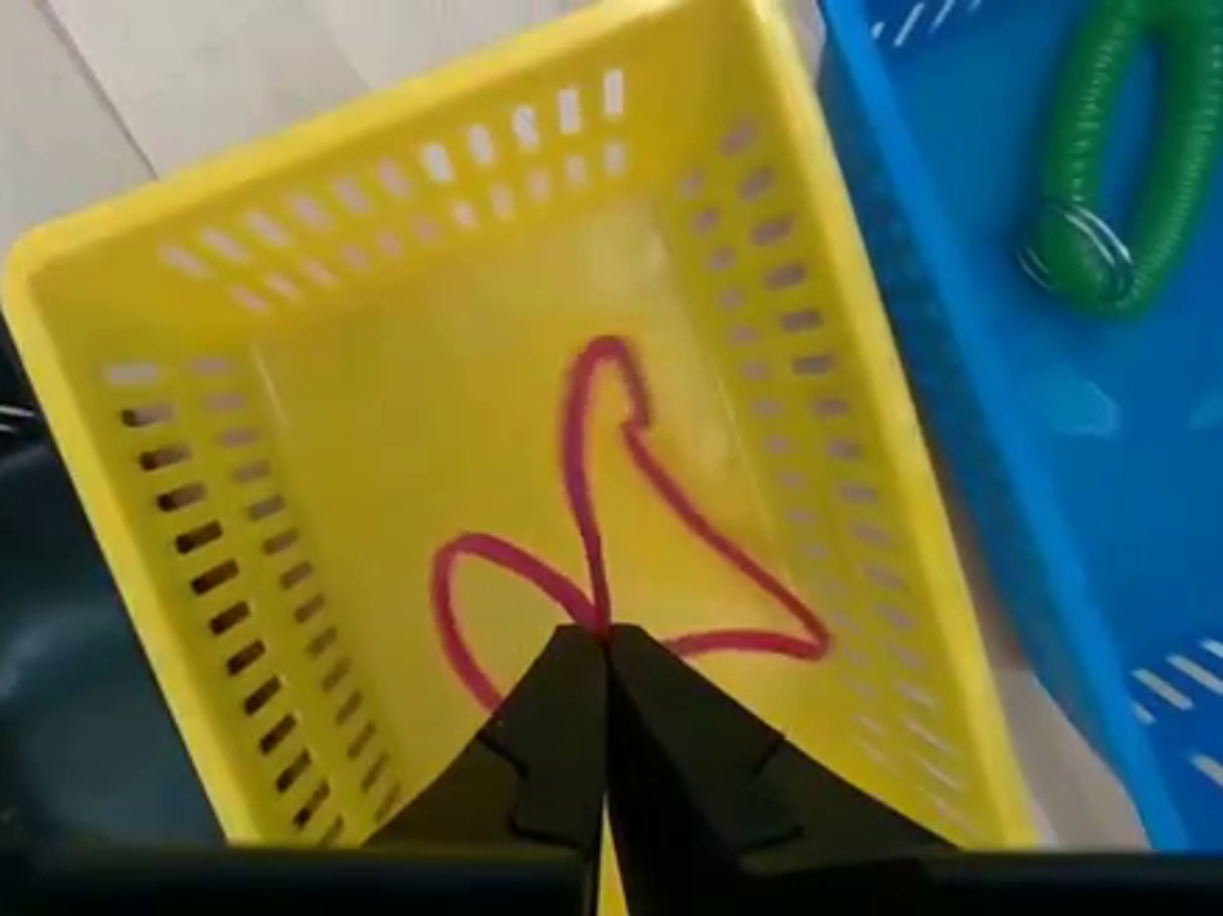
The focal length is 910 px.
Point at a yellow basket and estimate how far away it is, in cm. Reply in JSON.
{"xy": [305, 322], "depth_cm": 17.6}
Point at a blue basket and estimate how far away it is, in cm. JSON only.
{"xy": [1174, 442], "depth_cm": 17.5}
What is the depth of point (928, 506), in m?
0.12
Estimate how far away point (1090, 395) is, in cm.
17.5
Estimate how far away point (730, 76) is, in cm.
12.9
